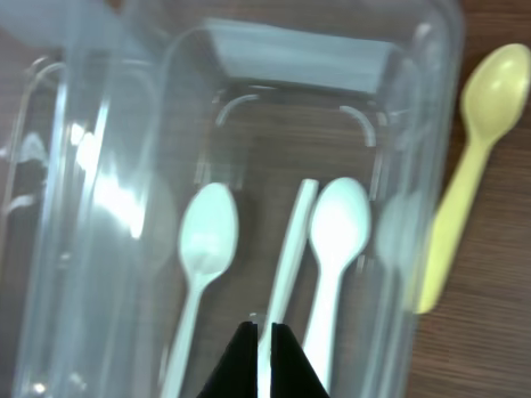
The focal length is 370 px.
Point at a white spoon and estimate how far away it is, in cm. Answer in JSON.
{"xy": [210, 228], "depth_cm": 22.2}
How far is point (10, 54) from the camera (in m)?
0.279
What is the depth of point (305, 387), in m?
0.061
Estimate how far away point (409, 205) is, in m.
0.221
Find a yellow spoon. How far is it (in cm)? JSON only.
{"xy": [498, 84], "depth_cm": 20.2}
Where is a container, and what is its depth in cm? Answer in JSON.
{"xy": [171, 96], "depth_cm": 25.1}
